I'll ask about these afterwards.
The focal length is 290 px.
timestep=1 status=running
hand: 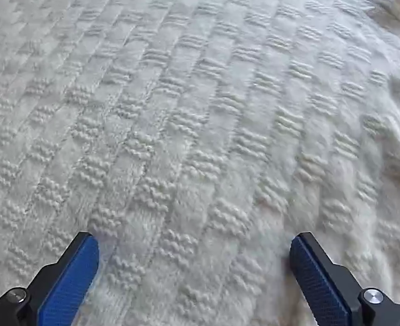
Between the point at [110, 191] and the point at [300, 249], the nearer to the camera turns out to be the point at [300, 249].
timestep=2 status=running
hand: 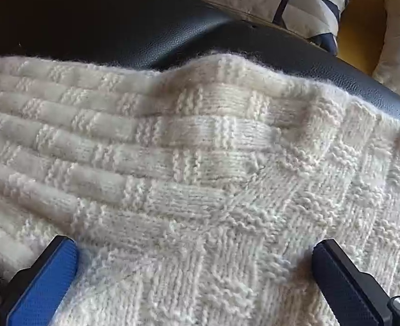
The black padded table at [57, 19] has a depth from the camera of 23.0 centimeters.
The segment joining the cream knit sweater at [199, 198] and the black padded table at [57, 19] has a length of 23.4 centimeters.
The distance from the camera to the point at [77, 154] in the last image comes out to 12.3 centimeters.
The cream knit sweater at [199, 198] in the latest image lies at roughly 11.5 centimeters from the camera.
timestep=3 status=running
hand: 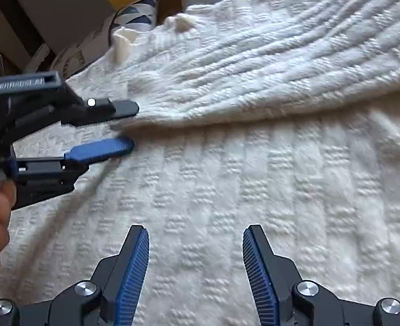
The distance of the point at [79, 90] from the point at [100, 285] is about 35.8 centimeters.
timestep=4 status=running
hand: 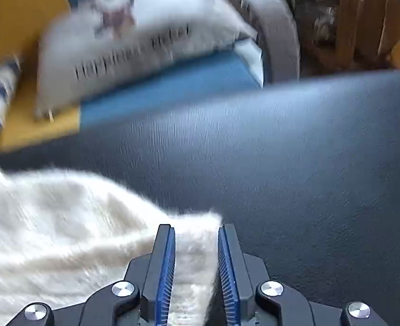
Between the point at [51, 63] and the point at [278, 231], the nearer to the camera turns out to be the point at [278, 231].
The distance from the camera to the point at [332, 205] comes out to 15.4 centimeters.
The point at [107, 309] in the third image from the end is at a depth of 9.5 centimeters.
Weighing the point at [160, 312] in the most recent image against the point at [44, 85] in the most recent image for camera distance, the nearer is the point at [160, 312] in the most recent image.
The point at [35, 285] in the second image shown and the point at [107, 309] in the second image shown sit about 3.0 centimeters from each other.
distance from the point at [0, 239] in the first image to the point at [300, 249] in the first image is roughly 14.2 centimeters
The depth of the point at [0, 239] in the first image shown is 11.9 centimeters.
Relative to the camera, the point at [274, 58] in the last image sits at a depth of 45.2 centimeters.
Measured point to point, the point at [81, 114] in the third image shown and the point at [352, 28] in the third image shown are 20.4 centimeters apart.
